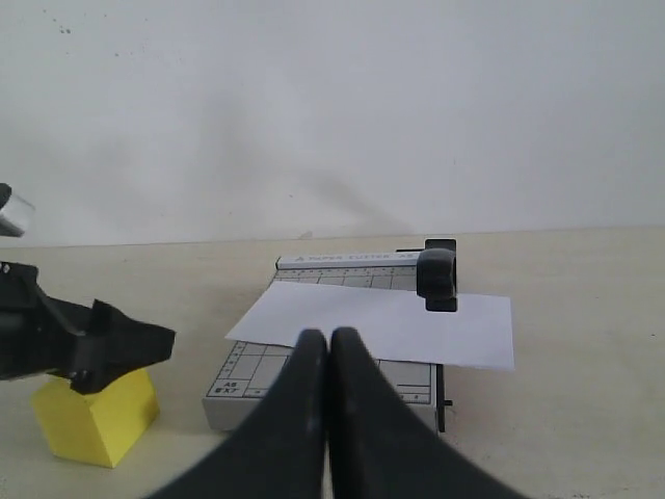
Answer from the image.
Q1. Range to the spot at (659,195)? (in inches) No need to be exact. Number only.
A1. 24

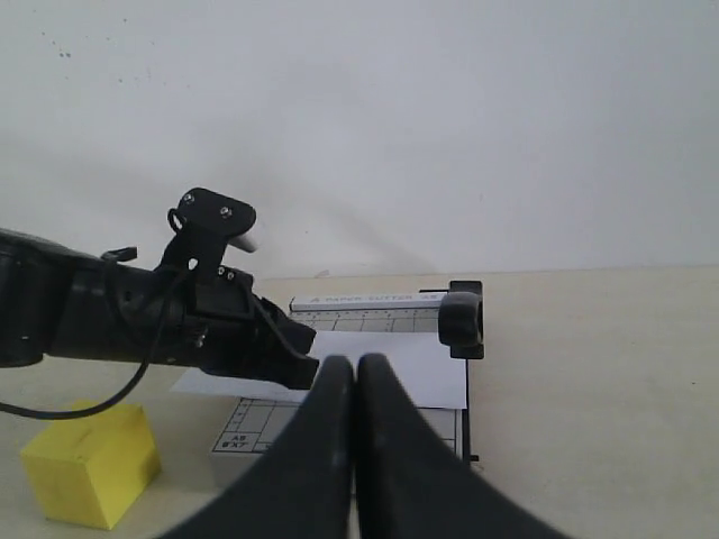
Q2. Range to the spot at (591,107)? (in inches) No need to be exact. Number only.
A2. 23

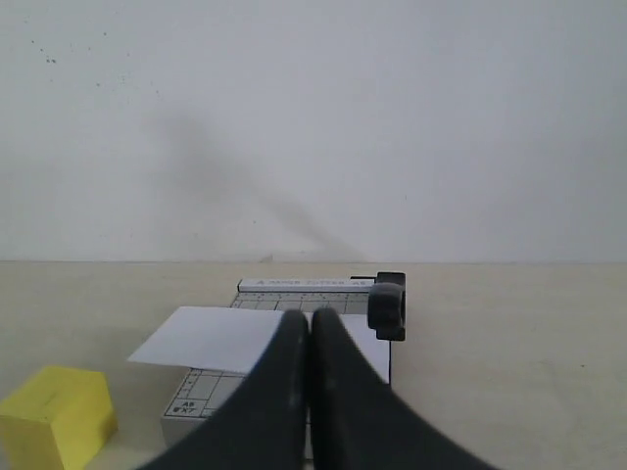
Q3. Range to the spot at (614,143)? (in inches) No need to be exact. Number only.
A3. 23

